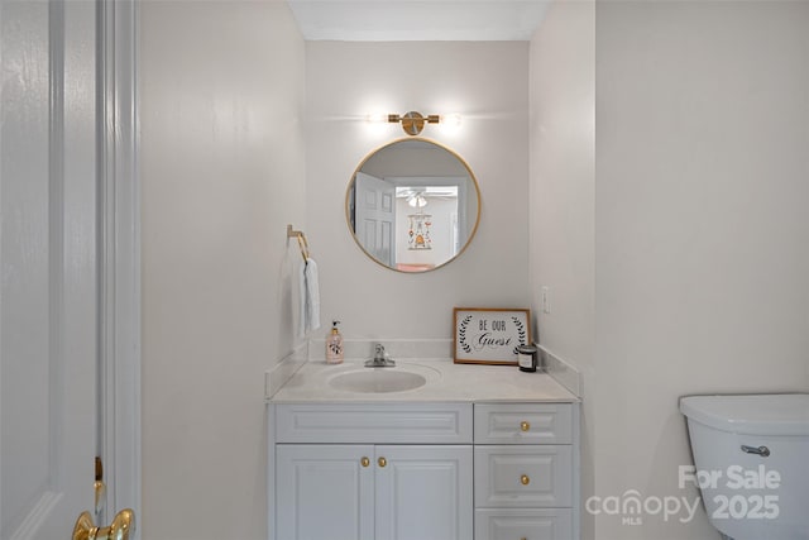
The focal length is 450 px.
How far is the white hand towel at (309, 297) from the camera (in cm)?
193.1
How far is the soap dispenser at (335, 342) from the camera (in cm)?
214.5
